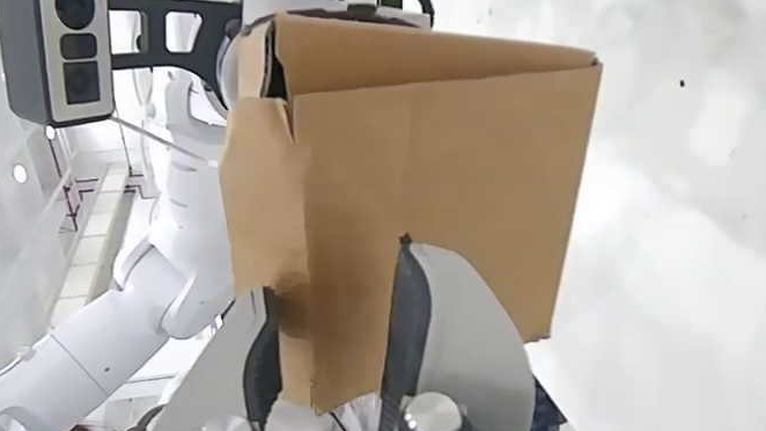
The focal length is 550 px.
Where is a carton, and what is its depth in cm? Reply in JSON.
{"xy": [362, 137], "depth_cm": 12.4}
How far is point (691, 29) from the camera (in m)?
0.24
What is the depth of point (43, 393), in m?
0.50
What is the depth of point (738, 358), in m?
0.24
